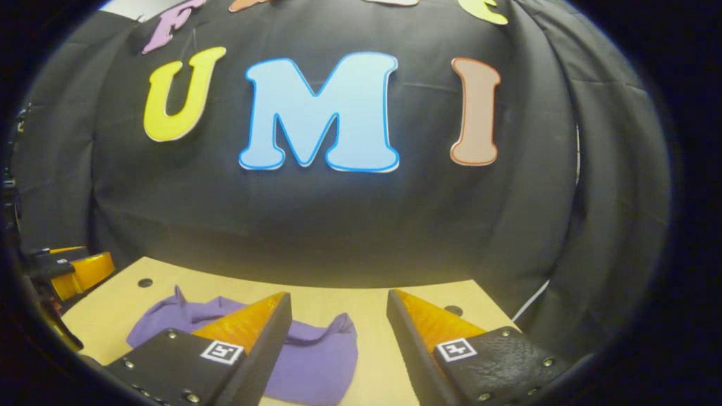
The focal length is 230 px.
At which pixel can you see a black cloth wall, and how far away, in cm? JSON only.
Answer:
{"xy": [323, 220], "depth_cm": 46.6}

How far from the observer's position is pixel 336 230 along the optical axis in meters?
0.48

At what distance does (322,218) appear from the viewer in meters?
0.46

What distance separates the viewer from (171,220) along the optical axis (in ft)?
1.45

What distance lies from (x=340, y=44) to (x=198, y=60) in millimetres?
363

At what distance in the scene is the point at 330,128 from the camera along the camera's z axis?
407mm

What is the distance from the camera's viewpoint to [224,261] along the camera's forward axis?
485 mm

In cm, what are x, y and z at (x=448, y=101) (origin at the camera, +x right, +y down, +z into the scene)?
(19.4, -24.3, 41.2)

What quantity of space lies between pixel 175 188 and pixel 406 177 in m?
0.56

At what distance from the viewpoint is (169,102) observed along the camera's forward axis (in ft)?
1.16

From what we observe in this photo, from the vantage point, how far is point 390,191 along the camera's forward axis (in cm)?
45.9

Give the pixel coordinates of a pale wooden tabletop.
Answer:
[372,381]

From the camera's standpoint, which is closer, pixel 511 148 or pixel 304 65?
pixel 304 65

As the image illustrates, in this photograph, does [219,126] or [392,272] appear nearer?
[219,126]

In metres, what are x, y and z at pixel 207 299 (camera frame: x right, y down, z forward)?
(-0.359, 0.269, 0.398)

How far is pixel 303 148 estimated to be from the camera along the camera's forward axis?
414 mm

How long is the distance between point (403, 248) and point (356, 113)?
0.35 m

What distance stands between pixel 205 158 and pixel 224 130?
88mm

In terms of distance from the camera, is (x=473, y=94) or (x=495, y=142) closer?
(x=473, y=94)
